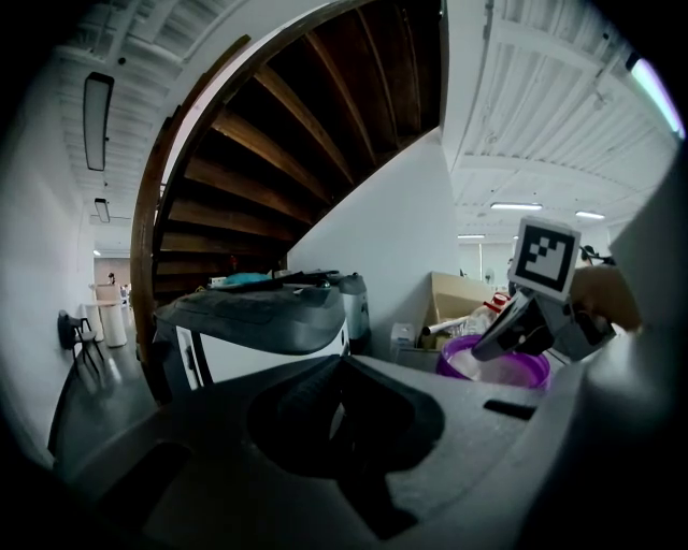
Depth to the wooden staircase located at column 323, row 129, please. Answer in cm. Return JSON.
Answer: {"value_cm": 81.2}
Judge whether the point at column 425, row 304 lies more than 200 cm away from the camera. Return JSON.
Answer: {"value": false}
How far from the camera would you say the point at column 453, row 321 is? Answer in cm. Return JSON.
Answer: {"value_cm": 71.6}
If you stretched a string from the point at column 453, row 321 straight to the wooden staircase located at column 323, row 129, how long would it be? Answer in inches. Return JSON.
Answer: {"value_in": 53.2}
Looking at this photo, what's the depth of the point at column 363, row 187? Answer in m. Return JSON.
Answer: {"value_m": 1.387}
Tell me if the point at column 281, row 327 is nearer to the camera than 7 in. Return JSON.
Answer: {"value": false}
